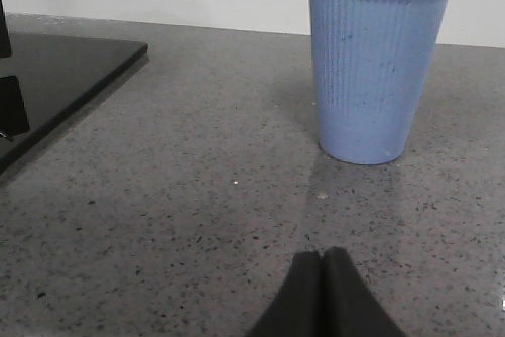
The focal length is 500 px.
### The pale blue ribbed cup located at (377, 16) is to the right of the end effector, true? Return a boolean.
true

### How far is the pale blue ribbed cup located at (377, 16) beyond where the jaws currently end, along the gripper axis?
16.4 centimetres along the approach axis.

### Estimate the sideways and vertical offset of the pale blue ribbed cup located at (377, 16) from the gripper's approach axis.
Move 2.5 centimetres right and 4.6 centimetres up.

